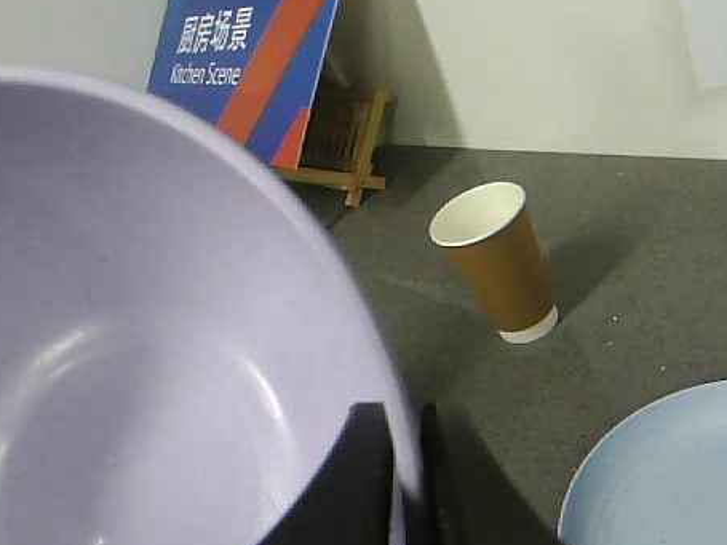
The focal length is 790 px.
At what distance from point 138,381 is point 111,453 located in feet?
0.050

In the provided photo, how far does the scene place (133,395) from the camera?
0.556 ft

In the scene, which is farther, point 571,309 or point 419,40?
point 419,40

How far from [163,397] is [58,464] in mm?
25

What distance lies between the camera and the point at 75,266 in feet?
0.537

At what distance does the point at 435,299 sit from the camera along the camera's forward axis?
83.1cm

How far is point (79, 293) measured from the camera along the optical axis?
0.168 meters

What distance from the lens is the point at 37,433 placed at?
17.1cm

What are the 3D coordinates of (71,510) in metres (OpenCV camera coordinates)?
(-0.059, 0.048, 0.167)

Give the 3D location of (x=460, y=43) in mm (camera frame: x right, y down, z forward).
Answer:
(120, -280, 965)

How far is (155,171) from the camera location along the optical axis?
14.1 cm

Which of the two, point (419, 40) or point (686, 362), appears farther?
point (419, 40)

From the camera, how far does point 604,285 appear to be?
72.3 cm

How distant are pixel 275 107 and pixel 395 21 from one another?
7.77 inches

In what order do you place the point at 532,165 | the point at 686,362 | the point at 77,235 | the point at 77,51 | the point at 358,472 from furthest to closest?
the point at 77,51
the point at 532,165
the point at 686,362
the point at 77,235
the point at 358,472

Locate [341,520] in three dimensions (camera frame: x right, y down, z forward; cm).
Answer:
(-0.2, 2.6, 8.3)

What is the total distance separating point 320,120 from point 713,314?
0.720 metres

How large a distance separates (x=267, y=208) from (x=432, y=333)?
657 mm

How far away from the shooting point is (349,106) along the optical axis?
1.161 meters

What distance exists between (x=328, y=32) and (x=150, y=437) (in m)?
0.805

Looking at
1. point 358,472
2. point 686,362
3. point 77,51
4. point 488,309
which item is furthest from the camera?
point 77,51

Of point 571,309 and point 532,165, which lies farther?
point 532,165

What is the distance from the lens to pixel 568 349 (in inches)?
26.59
